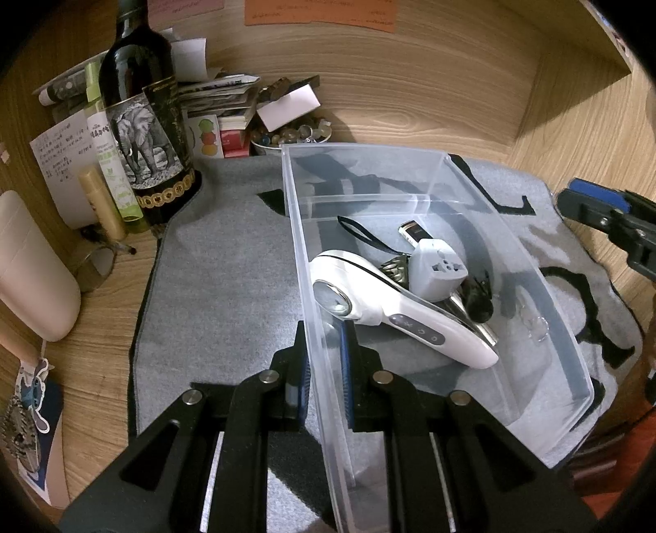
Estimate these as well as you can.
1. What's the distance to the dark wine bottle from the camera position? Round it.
13 cm
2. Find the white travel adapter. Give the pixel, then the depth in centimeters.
(x=437, y=267), 16 cm
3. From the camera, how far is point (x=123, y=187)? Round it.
19 cm
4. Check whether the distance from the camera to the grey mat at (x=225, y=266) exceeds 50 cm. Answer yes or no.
no
